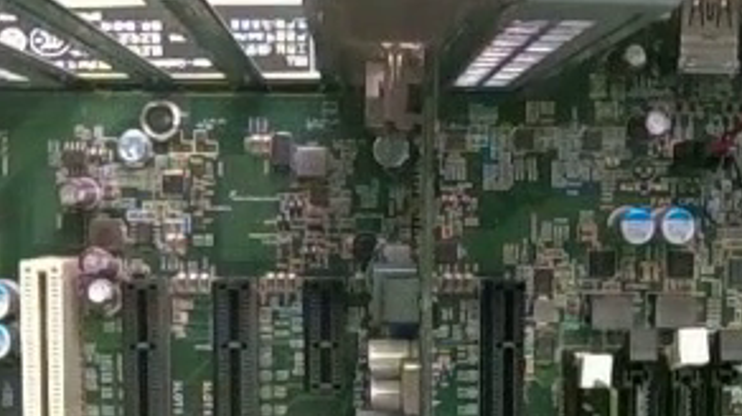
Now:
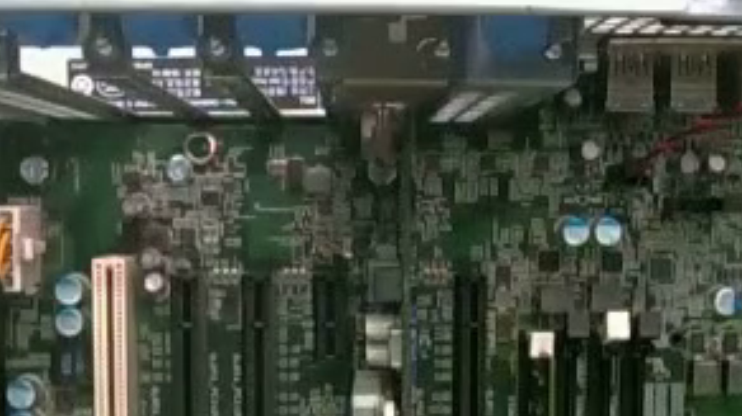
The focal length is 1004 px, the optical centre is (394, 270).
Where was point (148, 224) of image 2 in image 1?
[95, 217]
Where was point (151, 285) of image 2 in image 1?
[97, 294]
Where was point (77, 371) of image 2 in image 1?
[5, 403]
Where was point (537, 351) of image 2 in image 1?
[590, 379]
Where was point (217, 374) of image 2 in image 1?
[182, 406]
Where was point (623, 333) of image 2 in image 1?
[700, 355]
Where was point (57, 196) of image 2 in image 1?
out of view
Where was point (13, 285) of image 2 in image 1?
out of view
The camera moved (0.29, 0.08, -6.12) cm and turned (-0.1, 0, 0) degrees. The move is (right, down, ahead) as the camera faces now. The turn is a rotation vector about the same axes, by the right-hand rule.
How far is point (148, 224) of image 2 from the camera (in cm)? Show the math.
Match in image 1: (95, 217)
Lens distortion: small
Without the rotation = (95, 217) rotated by (0.1, 0, 0) degrees = (95, 215)
Parallax in x = 95 - 148 = -53 px
Pixels from centre = 95 - 394 = -299 px
Depth = (focal length * move right - pixels from centre * move ahead) / parallax = (1004 * 0.29 - (-299) * (-6.12)) / (-53) = (291.16 - 1829.88) / (-53) = -1538.72 / (-53) = 29.0 cm
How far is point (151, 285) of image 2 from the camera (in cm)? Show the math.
Match in image 1: (97, 294)
Lens distortion: small
Without the rotation = (97, 294) rotated by (0.1, 0, 0) degrees = (97, 292)
Parallax in x = 97 - 151 = -54 px
Pixels from centre = 97 - 394 = -297 px
Depth = (focal length * move right - pixels from centre * move ahead) / parallax = (1004 * 0.29 - (-297) * (-6.12)) / (-54) = (291.16 - 1817.64) / (-54) = -1526.48 / (-54) = 28.3 cm
